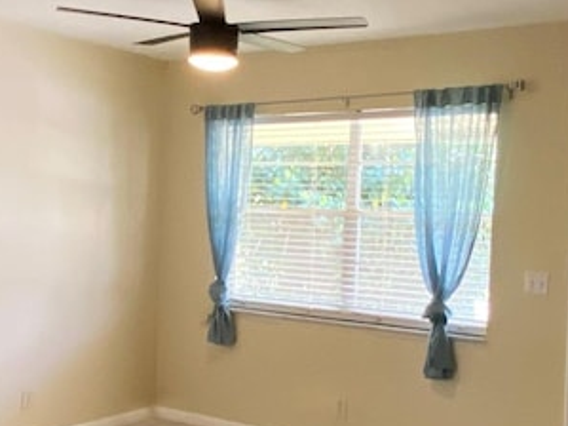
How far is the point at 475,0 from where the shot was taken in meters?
3.91

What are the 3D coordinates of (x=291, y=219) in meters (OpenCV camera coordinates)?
(0.05, 0.04, 5.27)

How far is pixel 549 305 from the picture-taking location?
4.29 meters

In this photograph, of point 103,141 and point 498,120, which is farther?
point 103,141

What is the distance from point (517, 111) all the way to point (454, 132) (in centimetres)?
35

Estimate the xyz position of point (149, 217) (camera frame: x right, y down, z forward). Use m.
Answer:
(-0.95, 0.03, 5.73)

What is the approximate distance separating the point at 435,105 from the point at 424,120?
11cm

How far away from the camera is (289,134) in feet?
17.2

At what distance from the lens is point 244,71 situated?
539cm

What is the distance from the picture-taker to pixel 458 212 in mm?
4511

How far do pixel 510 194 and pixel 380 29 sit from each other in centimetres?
114

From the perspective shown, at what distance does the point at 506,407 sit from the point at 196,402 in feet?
7.17

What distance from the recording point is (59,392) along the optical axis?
511 centimetres

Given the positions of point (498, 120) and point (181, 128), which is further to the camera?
point (181, 128)

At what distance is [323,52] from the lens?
198 inches

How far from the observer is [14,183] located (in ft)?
15.7

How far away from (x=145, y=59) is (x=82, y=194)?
3.49ft

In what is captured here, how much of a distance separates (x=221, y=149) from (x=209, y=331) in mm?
1228

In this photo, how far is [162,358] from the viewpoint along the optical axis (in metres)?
5.79

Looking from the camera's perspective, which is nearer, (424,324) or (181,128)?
(424,324)

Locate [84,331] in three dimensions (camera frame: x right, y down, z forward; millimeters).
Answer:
(-1308, 778, 5283)
